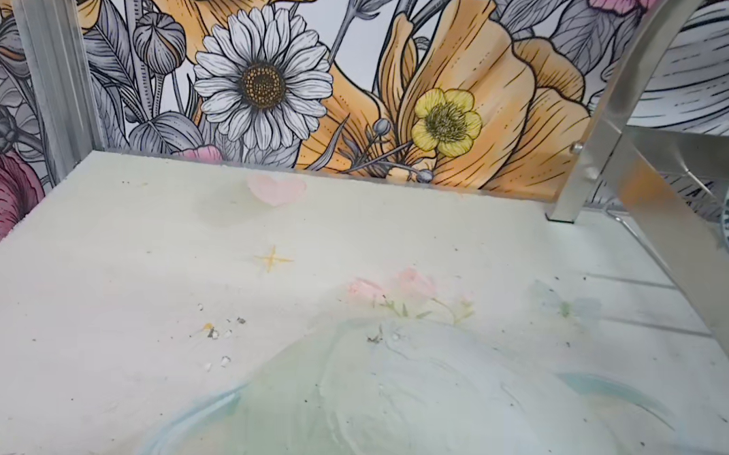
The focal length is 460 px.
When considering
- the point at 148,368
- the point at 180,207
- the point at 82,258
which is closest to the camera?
the point at 148,368

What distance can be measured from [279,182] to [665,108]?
0.317m

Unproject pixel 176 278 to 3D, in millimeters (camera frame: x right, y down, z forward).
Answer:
(-128, 32, 291)

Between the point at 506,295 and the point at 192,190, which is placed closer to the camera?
the point at 506,295

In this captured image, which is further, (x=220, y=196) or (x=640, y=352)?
(x=220, y=196)

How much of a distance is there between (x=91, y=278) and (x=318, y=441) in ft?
0.605

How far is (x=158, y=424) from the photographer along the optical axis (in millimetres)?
205

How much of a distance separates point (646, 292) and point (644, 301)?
1.0 cm

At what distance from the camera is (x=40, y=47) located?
375mm

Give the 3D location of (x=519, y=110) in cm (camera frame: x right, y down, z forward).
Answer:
(12.4, -9.0, 44.8)

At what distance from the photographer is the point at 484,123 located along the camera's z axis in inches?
17.85

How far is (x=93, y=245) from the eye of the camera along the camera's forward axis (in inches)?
11.95

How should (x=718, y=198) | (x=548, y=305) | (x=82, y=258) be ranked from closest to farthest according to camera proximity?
(x=82, y=258) → (x=548, y=305) → (x=718, y=198)

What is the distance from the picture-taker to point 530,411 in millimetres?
258

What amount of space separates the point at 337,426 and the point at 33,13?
0.405m

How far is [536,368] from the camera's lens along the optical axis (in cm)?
28.4

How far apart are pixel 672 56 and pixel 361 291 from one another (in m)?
0.300

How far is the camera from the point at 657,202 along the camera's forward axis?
12.86 inches

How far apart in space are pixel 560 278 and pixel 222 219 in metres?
0.248

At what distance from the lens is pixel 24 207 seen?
37.7cm

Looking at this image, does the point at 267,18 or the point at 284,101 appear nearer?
the point at 267,18

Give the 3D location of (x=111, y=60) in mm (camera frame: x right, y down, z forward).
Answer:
(-245, -152, 418)

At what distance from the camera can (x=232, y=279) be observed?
0.981 ft
